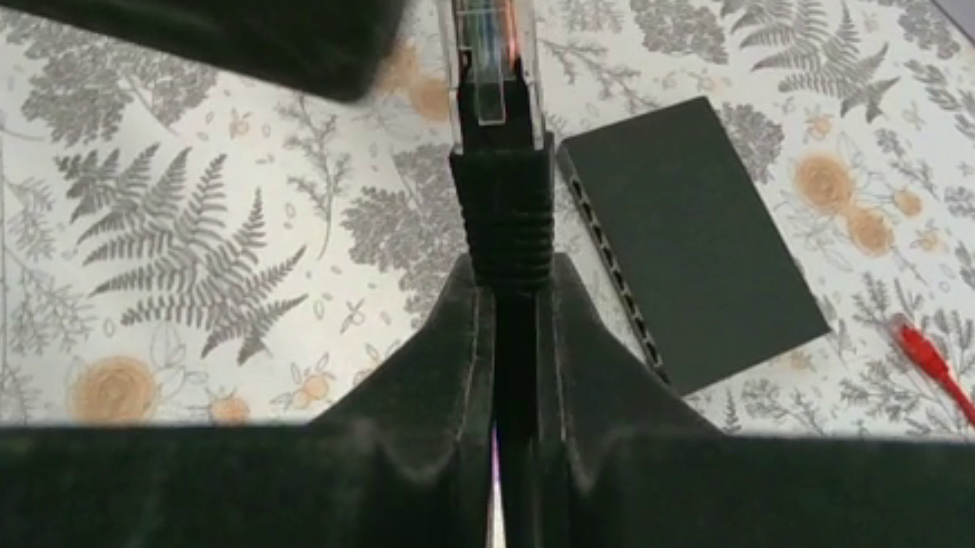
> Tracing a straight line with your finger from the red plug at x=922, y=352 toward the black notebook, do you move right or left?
left
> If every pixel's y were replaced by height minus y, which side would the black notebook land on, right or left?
right
